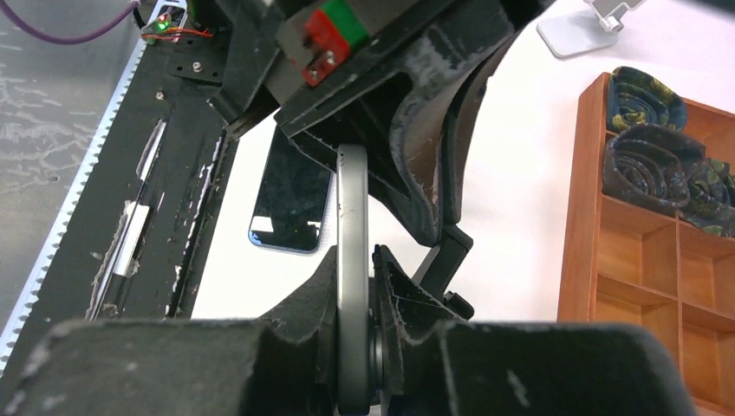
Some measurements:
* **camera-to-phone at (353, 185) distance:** 9.7 cm
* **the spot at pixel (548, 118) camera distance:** 47.2 cm
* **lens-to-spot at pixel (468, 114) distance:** 12.6 cm
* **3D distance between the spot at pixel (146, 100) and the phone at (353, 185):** 41.1 cm
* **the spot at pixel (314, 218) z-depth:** 38.0 cm
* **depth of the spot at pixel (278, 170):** 39.5 cm
